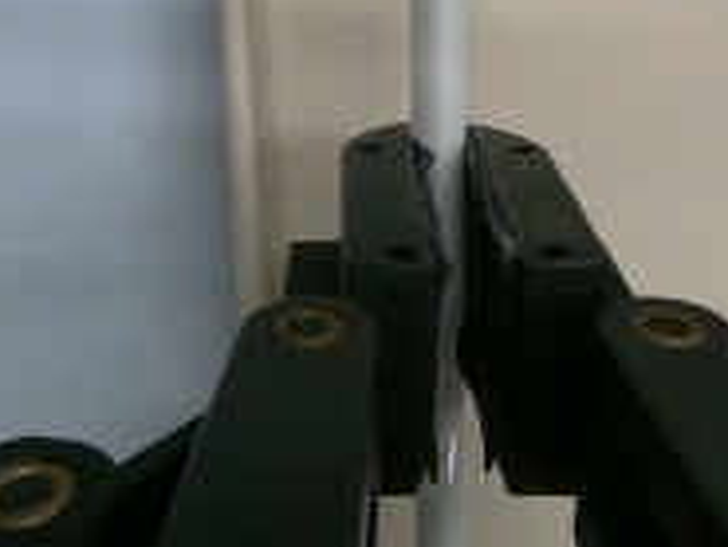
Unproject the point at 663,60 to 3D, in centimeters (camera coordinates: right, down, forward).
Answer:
(5.3, -3.8, 14.8)

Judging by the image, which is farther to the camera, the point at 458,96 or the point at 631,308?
the point at 458,96

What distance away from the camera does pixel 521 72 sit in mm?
138

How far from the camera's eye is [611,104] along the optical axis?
142mm

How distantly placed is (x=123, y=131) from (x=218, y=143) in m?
0.013

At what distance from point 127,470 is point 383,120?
7.4cm

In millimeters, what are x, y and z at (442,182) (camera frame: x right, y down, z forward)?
(10, -12, 107)

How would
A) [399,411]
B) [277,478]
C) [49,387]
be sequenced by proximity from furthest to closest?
[49,387] > [399,411] > [277,478]

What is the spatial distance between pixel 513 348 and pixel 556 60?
0.246 feet

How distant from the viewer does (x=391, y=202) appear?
91 millimetres

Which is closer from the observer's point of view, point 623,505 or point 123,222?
point 623,505

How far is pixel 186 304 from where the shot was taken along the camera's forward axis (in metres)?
0.115

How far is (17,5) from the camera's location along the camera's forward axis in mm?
117

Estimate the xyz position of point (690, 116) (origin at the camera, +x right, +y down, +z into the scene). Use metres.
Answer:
(0.058, -0.028, 0.147)

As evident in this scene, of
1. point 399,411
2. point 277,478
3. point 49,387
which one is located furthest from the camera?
point 49,387

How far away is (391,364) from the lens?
0.264 ft

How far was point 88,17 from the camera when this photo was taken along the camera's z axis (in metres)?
0.120

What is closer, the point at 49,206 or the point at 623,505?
the point at 623,505

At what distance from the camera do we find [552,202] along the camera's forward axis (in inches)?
3.51

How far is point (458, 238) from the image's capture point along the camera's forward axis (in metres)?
0.104
